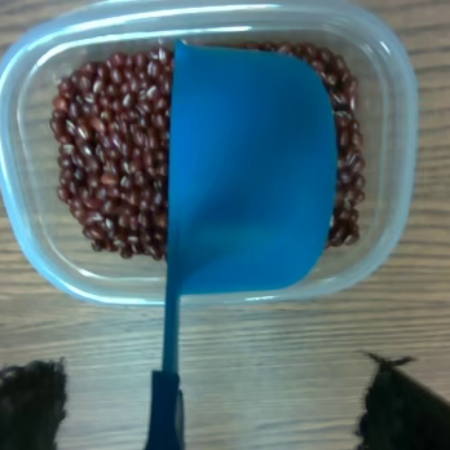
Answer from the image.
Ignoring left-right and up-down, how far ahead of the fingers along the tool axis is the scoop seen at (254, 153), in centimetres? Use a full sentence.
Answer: The scoop seen at (254, 153) lies ahead of the gripper tips, along the gripper axis, by 4.0 centimetres.
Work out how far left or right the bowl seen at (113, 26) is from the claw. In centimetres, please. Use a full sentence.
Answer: The TCP must translate sideways to align with the bowl seen at (113, 26), by 3.7 centimetres left.
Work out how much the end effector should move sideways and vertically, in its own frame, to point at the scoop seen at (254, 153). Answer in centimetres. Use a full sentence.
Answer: The in-plane displacement from the gripper axis to the scoop seen at (254, 153) amounts to 0.9 centimetres right and 4.3 centimetres up.
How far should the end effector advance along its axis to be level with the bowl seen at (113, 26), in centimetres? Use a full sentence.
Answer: The along-axis distance from the fingertips to the bowl seen at (113, 26) works out to 8.7 centimetres.
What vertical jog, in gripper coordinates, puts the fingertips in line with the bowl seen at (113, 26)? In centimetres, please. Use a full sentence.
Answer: The up/down move of the end effector in its own frame that lines it up with the bowl seen at (113, 26) is 7.5 centimetres up.
